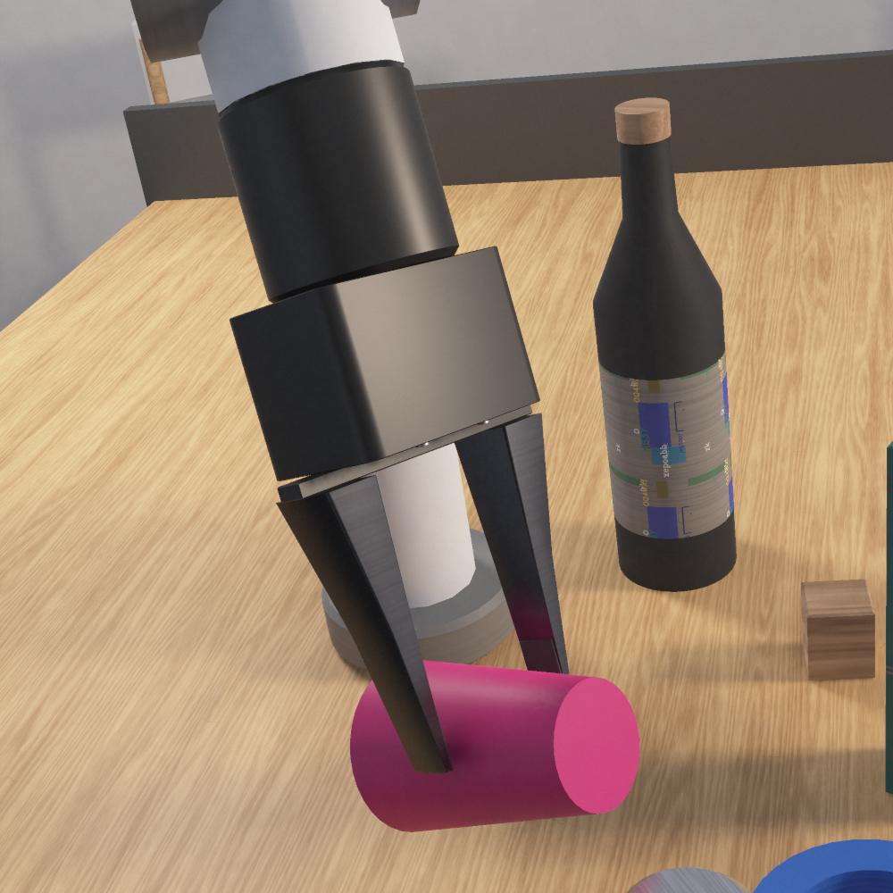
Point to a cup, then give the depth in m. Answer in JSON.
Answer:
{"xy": [500, 750], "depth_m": 0.523}

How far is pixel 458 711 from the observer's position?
0.542 meters

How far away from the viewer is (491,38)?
3.265 meters

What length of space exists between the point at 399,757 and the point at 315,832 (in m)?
0.234

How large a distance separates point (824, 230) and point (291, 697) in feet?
2.561

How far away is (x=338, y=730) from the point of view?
836mm

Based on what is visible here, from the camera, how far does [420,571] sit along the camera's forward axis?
0.860 meters

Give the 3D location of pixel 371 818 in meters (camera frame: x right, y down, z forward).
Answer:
(-0.040, 0.198, 0.769)

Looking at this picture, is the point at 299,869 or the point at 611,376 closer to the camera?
the point at 299,869

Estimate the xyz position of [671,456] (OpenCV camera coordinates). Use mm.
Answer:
(134, 6, 861)

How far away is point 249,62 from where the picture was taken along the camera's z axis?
508mm

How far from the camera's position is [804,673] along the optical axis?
0.822 metres

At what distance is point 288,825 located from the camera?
0.773 meters

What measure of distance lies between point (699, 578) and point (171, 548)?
15.12 inches

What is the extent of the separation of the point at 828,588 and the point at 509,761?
0.351 meters

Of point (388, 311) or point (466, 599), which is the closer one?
point (388, 311)

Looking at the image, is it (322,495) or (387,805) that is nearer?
(322,495)

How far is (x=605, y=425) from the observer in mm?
889
